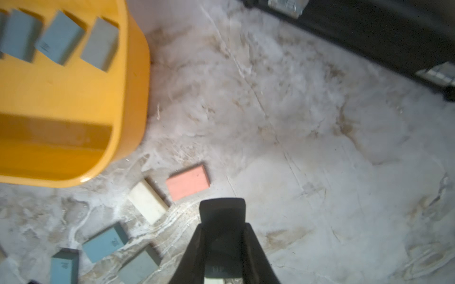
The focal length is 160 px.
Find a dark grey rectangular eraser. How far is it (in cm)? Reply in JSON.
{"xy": [100, 49], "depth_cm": 16.6}
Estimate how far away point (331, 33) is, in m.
0.158
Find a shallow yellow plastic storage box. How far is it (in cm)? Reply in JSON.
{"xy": [73, 109], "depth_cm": 18.0}
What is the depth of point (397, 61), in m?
0.157
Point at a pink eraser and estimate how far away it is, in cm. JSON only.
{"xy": [190, 181], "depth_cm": 17.9}
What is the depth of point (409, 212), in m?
0.189
